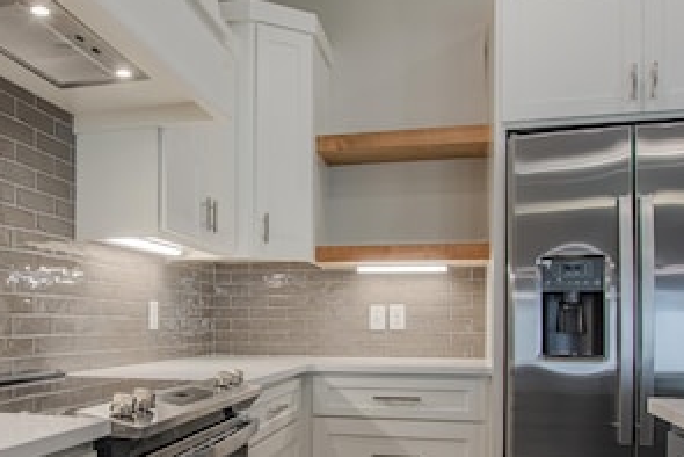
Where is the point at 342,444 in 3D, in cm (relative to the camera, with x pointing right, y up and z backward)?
(0, -87, -265)

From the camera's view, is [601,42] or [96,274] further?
[601,42]

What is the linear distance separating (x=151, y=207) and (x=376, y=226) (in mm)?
1478

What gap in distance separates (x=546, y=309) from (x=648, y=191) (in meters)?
0.51

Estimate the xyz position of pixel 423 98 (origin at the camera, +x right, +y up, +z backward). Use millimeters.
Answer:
(353, 586, -3412)

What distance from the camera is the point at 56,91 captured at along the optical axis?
192 centimetres

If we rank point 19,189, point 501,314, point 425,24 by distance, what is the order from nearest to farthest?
1. point 19,189
2. point 501,314
3. point 425,24

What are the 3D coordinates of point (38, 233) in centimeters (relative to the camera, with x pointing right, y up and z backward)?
(-92, -1, -194)

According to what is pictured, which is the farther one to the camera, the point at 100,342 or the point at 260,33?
the point at 260,33

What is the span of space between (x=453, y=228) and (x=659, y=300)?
3.46 ft

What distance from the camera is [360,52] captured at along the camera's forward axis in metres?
3.50

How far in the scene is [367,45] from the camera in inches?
138

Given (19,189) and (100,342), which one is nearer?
(19,189)

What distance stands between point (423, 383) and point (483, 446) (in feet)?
1.06

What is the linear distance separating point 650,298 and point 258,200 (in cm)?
151

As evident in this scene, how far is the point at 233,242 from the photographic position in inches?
111

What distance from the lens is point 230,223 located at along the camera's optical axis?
279 centimetres

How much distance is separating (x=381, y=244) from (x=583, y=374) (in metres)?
1.18

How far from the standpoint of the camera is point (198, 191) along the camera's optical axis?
2457 millimetres

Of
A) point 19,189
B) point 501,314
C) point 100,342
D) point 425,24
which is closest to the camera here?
point 19,189

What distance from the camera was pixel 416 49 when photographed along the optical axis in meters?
3.45

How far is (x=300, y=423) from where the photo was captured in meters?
2.60

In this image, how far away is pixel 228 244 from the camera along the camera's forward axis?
276 cm
